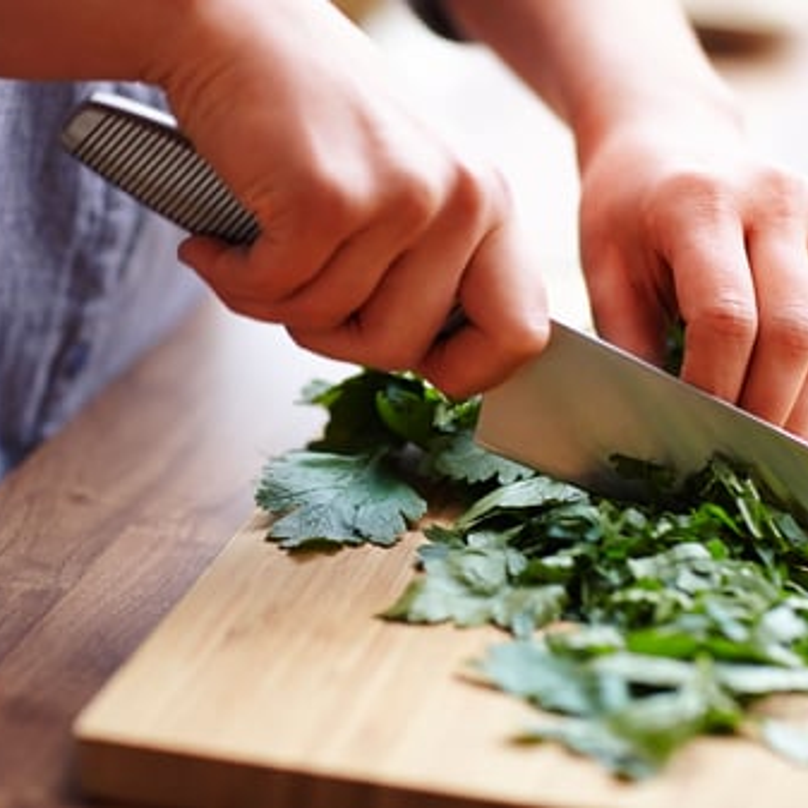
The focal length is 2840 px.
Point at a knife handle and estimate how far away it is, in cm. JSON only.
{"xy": [166, 171], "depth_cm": 77.1}
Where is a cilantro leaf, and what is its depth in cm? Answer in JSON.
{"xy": [336, 499], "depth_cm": 82.9}
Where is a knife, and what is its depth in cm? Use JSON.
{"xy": [600, 396], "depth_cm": 81.4}
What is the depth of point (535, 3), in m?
0.97
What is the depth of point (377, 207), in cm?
73.7
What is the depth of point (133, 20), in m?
0.73
